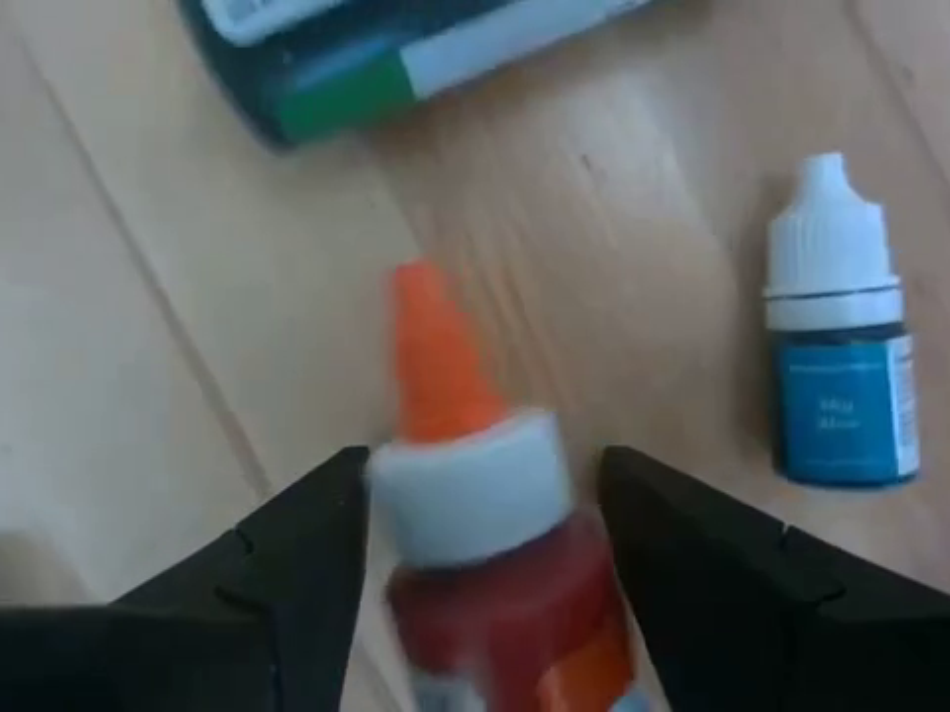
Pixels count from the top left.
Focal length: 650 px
[INFO] the dark green bottle at 382,40 left/right of gripper: Left.
[INFO] the tiny blue dropper at 838,366 distance from fingertips: 2.1 inches.
[INFO] camera range to the dark green bottle at 382,40: 3.2 inches.
